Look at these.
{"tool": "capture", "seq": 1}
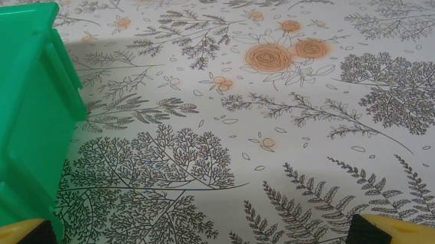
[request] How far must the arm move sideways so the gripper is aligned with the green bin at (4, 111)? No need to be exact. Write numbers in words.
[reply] Left: nine centimetres
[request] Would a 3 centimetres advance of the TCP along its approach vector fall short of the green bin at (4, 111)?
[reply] Yes
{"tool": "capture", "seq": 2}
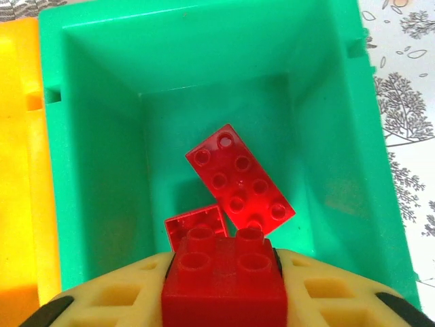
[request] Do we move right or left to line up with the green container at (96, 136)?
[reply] Left
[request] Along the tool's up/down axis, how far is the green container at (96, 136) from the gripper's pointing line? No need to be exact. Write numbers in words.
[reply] Up: three centimetres
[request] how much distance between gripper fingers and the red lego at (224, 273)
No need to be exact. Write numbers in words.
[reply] Two centimetres
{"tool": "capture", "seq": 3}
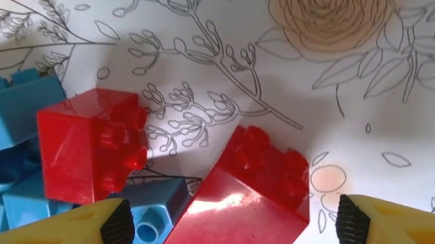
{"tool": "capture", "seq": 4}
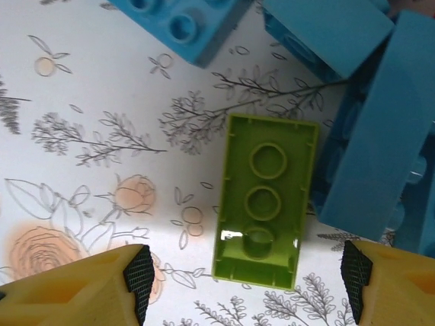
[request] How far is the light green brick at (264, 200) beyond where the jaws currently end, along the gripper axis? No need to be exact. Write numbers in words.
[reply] Two centimetres
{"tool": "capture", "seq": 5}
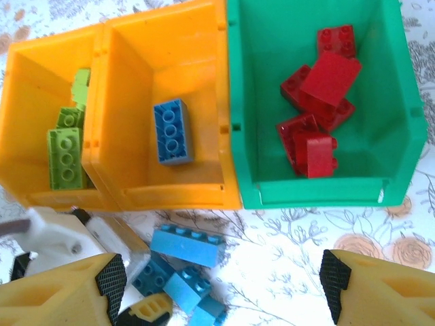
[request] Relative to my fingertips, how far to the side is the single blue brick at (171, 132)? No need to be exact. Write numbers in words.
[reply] Left: five centimetres
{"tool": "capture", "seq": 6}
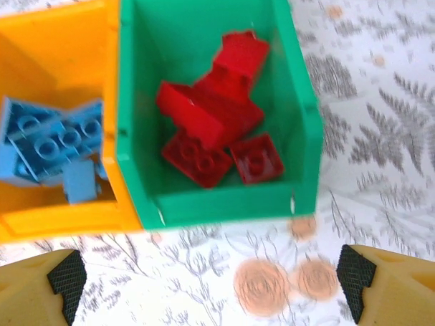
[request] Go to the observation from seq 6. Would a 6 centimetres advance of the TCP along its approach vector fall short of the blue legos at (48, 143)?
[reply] Yes
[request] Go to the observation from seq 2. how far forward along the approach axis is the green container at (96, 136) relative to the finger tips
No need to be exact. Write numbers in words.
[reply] Four centimetres
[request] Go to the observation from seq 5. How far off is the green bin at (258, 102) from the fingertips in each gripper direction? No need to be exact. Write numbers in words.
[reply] Right: four centimetres, up: one centimetre, forward: twenty centimetres
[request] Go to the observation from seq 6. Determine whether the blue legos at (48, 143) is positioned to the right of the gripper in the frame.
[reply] No
